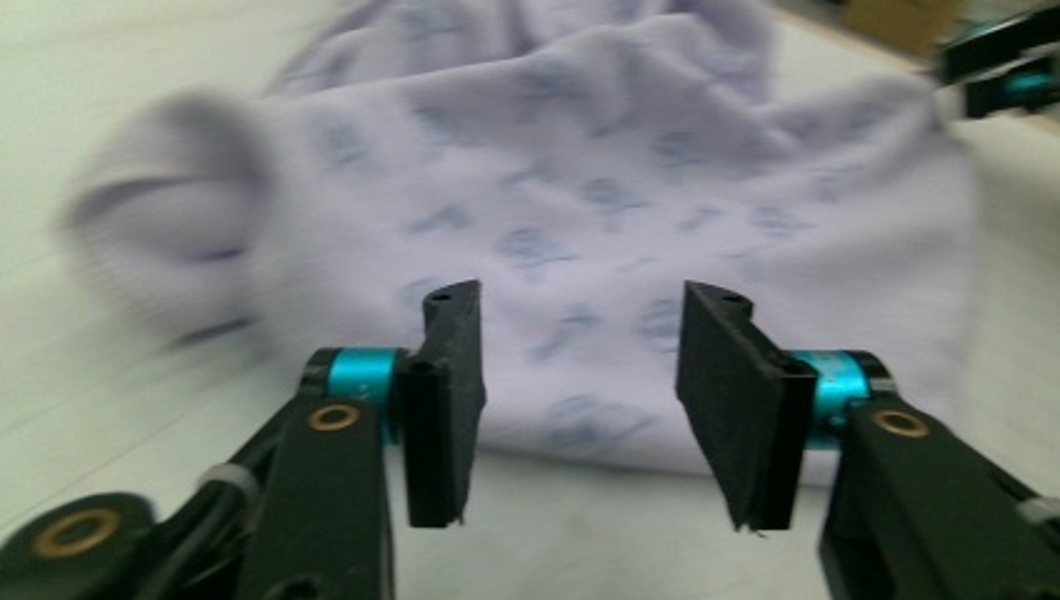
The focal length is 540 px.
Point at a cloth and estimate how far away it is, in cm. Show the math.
Location: (558, 176)
Opposite edges: (71, 236), (973, 236)
Apparent size = 973 - 71 = 902 px
Actual size ≈ 38.2 cm
Distance from the camera = focal length × actual size / apparent size = 540 × 38.2 / 902 = 22.9 cm
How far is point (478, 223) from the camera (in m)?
0.214
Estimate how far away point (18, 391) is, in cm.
14.3
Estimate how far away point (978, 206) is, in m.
0.308
